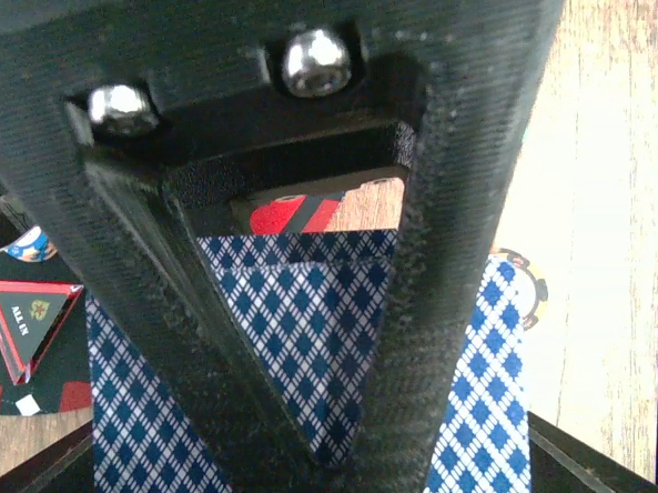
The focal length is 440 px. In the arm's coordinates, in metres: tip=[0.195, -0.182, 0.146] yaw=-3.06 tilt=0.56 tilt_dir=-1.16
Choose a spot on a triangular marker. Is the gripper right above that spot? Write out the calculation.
Triangular marker: at (27, 311)
Going straight down, the gripper lands at: (314, 428)
Error right in the picture ≈ -0.203 m
Error up in the picture ≈ 0.028 m
Picture right, in the arm's axes = (cos(yaw), sin(yaw)) = (cos(-3.06), sin(-3.06)) = (-0.997, -0.082)
Picture up, in the arm's axes = (-sin(yaw), cos(yaw)) = (0.082, -0.997)
Move = error right * picture right + error up * picture up = -0.203 * (-0.997, -0.082) + 0.028 * (0.082, -0.997) = (0.205, -0.011) m
New position = tip + move = (0.195, -0.182) + (0.205, -0.011) = (0.400, -0.193) m
Distance to move = sqrt(0.205^2 + (-0.011)^2) = 0.205 m
Lined up (within 0.02 m)? 0.205 >= 0.02, so no
